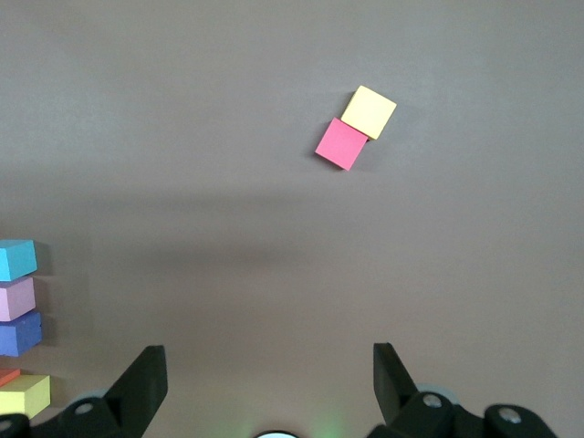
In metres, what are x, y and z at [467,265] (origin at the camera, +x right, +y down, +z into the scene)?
(0.306, 0.079, 0.620)

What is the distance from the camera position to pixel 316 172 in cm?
60.4

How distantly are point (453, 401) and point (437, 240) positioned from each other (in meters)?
0.32

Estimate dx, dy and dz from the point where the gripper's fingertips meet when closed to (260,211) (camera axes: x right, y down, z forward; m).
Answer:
(-0.048, -0.076, 0.458)

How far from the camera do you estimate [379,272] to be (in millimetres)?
631

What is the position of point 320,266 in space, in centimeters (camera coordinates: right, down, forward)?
(4.8, 8.3, 63.5)

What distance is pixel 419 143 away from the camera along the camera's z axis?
585 mm

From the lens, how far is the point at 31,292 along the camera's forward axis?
0.66 metres

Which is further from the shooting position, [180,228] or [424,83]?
[180,228]

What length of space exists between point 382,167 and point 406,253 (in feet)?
0.52

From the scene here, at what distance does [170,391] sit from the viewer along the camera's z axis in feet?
2.30

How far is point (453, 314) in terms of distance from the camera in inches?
25.15

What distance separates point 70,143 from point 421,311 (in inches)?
27.31

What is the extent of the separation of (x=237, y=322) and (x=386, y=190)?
364 millimetres

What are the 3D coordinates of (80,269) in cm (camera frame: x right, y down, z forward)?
(-40.3, 9.3, 66.1)

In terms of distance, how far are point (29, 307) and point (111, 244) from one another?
20.4 cm

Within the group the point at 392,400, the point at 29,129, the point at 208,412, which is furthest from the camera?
the point at 208,412

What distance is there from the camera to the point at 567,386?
653 millimetres

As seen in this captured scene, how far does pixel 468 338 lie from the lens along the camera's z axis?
2.119 ft

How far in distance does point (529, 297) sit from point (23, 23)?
0.99 metres

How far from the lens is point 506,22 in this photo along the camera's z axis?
1.777 feet

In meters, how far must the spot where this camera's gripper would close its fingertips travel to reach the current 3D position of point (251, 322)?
0.52

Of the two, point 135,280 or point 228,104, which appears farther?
point 135,280

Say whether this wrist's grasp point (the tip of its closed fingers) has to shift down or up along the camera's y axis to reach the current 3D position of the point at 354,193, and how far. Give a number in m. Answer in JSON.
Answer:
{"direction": "up", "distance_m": 0.105}

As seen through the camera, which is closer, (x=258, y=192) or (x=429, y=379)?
(x=258, y=192)

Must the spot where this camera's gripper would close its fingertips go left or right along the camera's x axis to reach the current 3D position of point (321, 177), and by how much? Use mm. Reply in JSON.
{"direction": "right", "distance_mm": 58}

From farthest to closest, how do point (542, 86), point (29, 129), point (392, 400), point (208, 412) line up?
point (208, 412)
point (29, 129)
point (542, 86)
point (392, 400)
